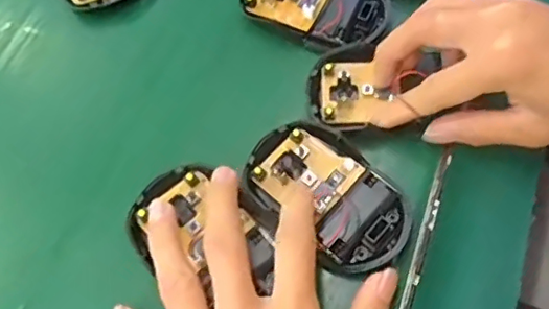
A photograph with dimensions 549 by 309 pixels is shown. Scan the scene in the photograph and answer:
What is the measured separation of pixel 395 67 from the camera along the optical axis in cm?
32.8

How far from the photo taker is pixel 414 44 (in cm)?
31.3

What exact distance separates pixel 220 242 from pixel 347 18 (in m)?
0.164

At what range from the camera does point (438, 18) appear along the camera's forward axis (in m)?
0.299

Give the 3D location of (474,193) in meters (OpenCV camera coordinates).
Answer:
(0.113, 0.023, 0.325)

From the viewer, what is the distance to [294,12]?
0.378 meters

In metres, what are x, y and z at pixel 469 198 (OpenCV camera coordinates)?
(0.110, 0.026, 0.325)

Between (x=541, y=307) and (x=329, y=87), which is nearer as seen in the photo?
(x=329, y=87)

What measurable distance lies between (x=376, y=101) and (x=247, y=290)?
0.135 metres

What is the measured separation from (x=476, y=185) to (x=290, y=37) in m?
0.150

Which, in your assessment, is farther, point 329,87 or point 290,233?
point 329,87

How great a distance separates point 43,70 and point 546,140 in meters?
0.301

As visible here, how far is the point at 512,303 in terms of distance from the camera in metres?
0.295

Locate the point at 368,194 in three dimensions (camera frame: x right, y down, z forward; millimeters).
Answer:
(51, 22, 316)

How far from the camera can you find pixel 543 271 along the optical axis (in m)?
1.030

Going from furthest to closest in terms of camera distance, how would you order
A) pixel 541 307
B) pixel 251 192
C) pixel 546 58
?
pixel 541 307
pixel 251 192
pixel 546 58

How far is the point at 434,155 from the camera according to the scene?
0.345 m

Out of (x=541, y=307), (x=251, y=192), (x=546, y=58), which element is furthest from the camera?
(x=541, y=307)

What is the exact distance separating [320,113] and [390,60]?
52 mm

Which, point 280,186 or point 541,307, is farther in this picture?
point 541,307

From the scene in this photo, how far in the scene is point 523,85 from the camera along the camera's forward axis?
271 mm

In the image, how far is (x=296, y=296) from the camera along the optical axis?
0.268 m

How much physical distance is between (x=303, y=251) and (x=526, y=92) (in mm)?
134
